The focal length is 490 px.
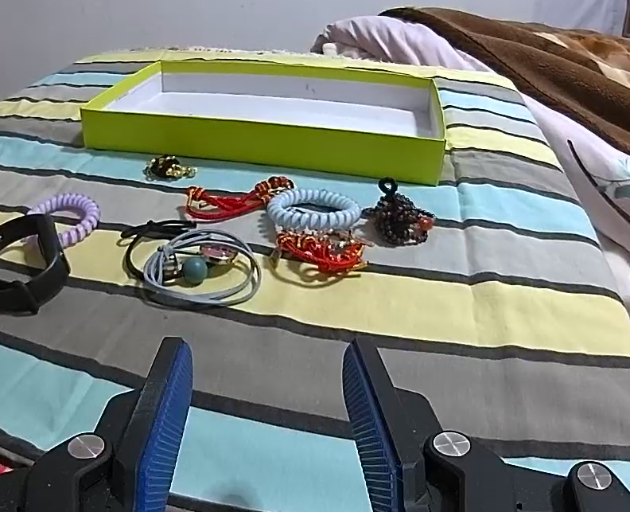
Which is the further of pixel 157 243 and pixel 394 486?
pixel 157 243

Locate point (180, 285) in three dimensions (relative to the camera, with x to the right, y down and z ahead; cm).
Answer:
(-6.7, 1.5, 23.9)

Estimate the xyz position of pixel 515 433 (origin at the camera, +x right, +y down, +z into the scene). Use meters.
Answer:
(0.080, 0.070, 0.175)

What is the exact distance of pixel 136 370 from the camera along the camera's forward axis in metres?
0.191

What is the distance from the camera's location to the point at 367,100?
447mm

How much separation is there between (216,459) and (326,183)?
209 millimetres

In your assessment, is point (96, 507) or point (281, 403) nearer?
point (96, 507)

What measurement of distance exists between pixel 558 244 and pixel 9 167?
40.5 centimetres

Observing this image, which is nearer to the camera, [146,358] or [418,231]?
[146,358]

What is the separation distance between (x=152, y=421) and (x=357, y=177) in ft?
0.889

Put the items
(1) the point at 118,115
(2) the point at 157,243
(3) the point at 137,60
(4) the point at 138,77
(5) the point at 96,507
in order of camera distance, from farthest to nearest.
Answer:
1. (3) the point at 137,60
2. (4) the point at 138,77
3. (1) the point at 118,115
4. (2) the point at 157,243
5. (5) the point at 96,507

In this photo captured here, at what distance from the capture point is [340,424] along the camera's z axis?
17.8 centimetres

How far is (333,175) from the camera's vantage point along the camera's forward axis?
337 mm

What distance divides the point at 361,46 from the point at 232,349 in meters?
0.737

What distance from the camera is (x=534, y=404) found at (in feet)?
0.611

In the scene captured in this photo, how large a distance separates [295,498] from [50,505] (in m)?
0.106

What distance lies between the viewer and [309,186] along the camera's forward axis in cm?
32.2

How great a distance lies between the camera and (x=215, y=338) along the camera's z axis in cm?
21.1

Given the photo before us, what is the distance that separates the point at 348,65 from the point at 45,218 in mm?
425

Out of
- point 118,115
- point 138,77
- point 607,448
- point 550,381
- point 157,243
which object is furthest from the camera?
point 138,77

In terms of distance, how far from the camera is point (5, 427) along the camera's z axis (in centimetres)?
15.7

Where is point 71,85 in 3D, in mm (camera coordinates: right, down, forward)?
(-284, -200, 503)

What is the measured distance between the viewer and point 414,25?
0.772 metres
